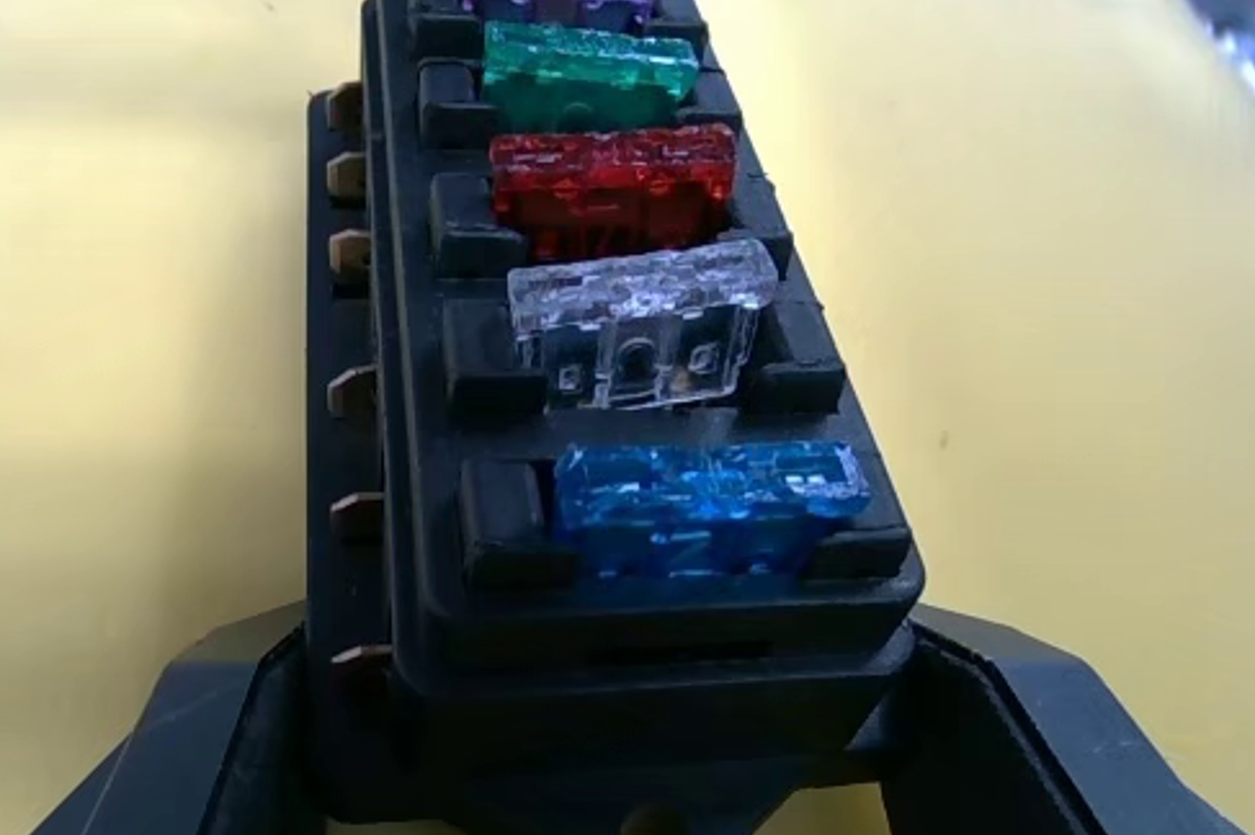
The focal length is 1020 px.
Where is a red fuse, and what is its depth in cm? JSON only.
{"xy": [588, 194], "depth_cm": 8.7}
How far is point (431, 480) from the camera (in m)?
0.072
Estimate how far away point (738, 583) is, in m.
0.070
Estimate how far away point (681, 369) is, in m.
0.080
